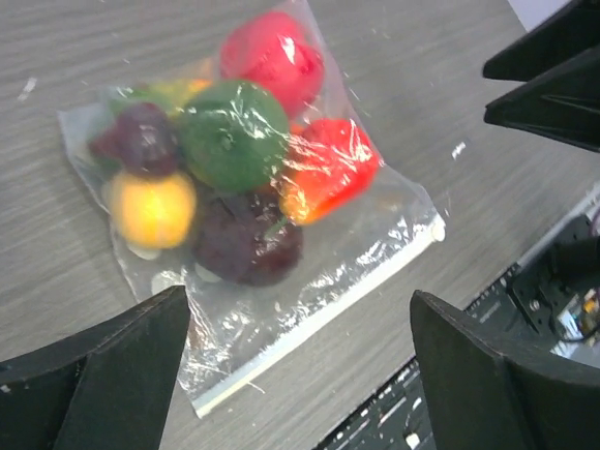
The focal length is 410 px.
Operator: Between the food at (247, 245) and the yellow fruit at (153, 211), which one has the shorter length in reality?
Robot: the yellow fruit
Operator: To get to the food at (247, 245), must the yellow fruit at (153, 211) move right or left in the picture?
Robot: right
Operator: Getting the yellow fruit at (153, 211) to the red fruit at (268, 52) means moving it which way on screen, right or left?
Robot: right
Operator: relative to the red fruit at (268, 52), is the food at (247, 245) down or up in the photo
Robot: down
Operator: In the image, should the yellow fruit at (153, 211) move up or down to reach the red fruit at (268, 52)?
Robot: up
